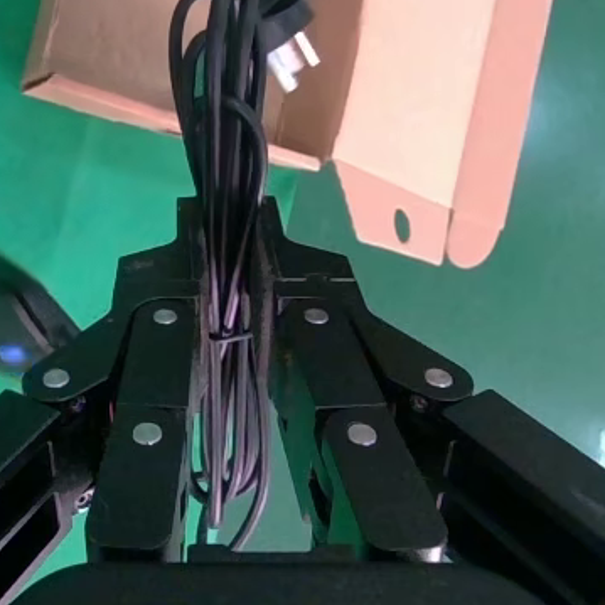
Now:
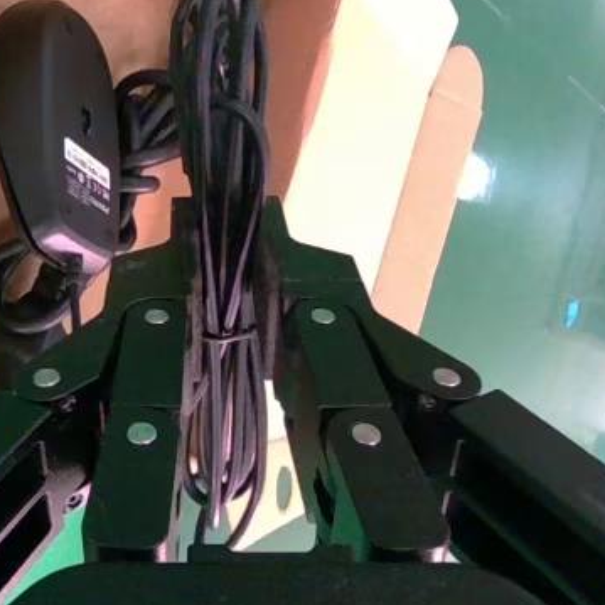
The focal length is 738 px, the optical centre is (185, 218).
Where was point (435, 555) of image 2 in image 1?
on the gripper
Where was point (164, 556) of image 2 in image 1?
on the gripper
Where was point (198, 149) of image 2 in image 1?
on the gripper
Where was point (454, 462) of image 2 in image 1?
on the gripper
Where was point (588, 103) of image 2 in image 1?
out of view
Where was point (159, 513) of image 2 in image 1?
on the gripper
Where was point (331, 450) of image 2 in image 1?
on the gripper
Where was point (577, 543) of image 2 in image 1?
on the gripper
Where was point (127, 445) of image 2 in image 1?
on the gripper
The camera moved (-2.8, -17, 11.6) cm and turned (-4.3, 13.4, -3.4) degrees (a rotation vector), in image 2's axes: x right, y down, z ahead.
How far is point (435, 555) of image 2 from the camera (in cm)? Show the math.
In image 1: it moves with the camera, so can't triangulate
Depth ≈ 7.3 cm
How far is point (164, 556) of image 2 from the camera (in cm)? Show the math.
In image 1: it moves with the camera, so can't triangulate
Depth ≈ 7.4 cm
